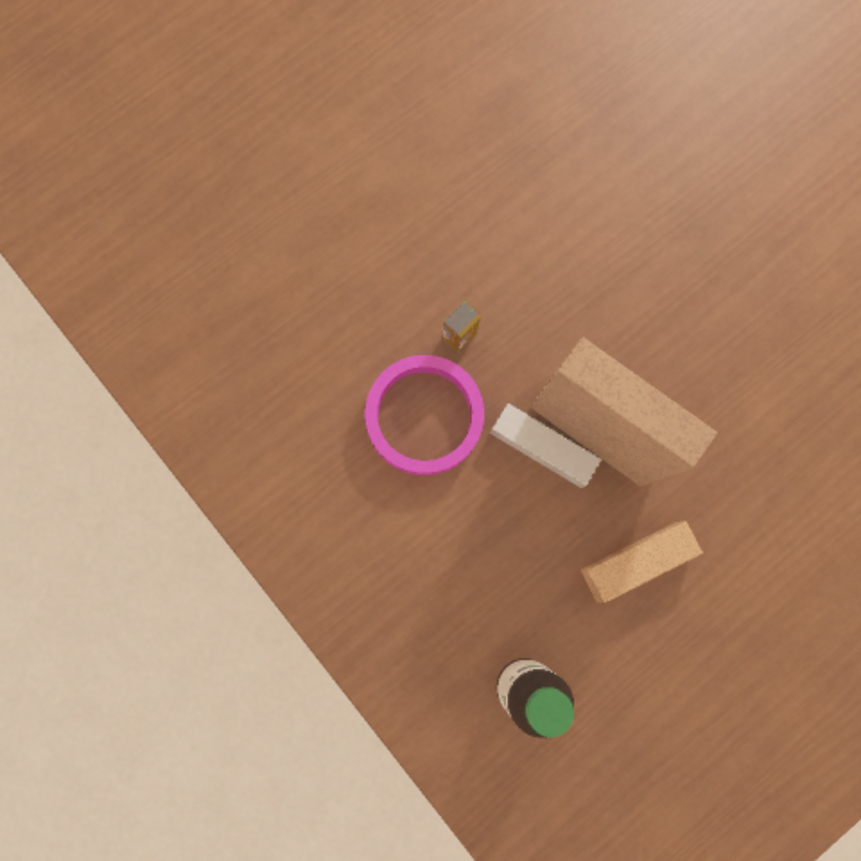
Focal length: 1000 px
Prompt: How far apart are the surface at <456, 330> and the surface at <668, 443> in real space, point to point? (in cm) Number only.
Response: 19.2

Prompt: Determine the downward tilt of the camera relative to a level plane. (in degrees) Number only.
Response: 82

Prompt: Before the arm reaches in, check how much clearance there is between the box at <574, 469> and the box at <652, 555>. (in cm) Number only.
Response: 5.8

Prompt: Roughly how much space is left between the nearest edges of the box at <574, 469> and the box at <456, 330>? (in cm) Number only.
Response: 5.9

